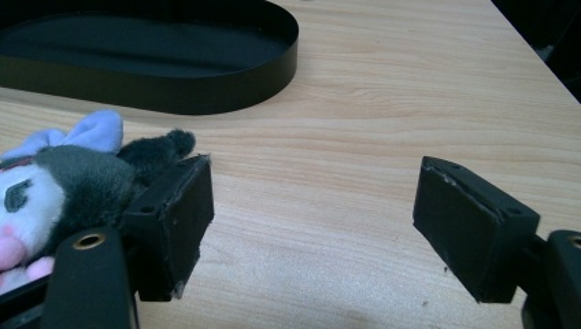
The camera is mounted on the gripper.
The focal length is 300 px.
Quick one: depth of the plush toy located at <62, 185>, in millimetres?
About 101 mm.

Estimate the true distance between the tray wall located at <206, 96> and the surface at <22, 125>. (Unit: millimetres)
About 125 mm.

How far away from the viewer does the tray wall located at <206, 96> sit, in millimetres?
About 198 mm.

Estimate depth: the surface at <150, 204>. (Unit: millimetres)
About 68 mm.

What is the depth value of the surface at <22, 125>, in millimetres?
About 198 mm.

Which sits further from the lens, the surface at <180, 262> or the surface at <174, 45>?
The surface at <174, 45>.

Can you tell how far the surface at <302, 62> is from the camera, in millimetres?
About 267 mm.

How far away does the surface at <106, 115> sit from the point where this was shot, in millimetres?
About 133 mm.

